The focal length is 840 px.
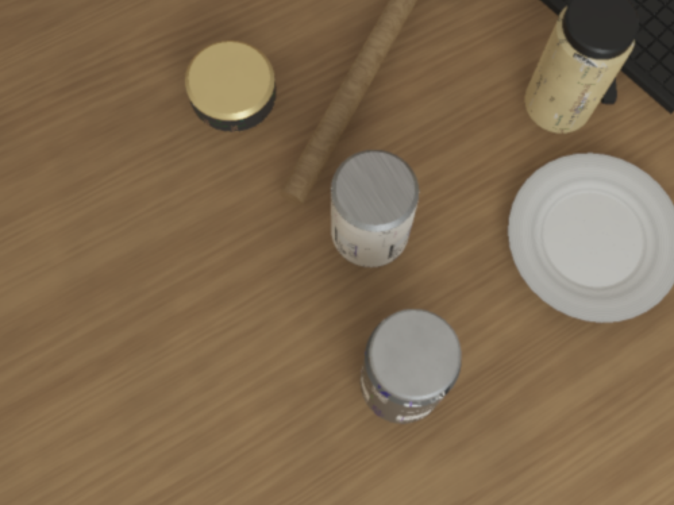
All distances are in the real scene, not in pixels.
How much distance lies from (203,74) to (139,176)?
11.4 cm

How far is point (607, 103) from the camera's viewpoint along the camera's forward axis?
2.791 feet

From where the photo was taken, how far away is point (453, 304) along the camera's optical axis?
0.789m

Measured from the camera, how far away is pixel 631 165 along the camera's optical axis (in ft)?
2.682

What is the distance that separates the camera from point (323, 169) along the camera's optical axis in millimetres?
830

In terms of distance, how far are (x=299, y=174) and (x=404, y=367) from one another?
25.1 centimetres

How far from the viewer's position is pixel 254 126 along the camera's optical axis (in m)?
0.837

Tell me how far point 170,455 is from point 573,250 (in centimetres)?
41.9

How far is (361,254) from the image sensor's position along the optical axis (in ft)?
2.501

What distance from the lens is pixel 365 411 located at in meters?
0.758

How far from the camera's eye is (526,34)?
2.882ft

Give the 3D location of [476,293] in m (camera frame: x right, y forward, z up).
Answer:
(0.132, 0.792, -0.039)

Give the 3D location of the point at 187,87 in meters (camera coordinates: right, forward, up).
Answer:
(-0.142, 0.820, 0.157)
